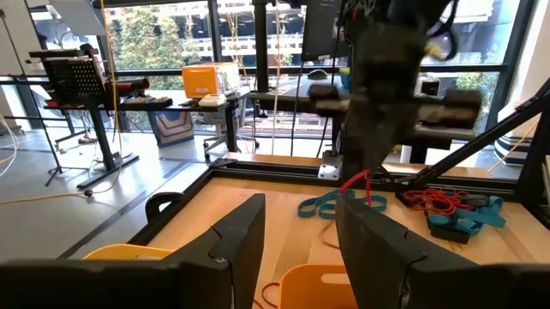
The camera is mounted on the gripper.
**In which direction and by how much should the end effector translate sideways to align with the orange basket at (x=315, y=287)? No need to be exact. Reply in plain English.**
With respect to the gripper tips, the lateral displacement of the orange basket at (x=315, y=287) is 4 centimeters to the right.

**Give the depth of the orange basket at (x=315, y=287) relative to the camera. No need to be exact. Reply in plain English.**
The camera's distance to the orange basket at (x=315, y=287) comes out to 33 centimeters.

**Looking through the gripper camera, what's the vertical distance between the gripper's aim line and the orange basket at (x=315, y=287)? No need to be exact. Reply in plain English.**
The gripper-frame vertical offset from the gripper line to the orange basket at (x=315, y=287) comes out to 21 centimeters down.

